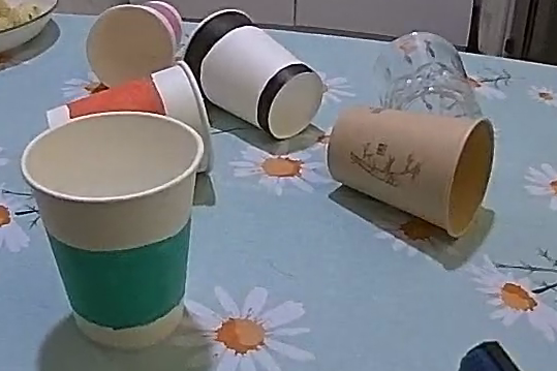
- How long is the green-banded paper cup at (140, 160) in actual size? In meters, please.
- around 0.104 meters
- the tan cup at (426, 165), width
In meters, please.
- It's about 0.056 meters across.
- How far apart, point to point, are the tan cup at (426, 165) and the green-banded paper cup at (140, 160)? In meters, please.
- 0.155 meters
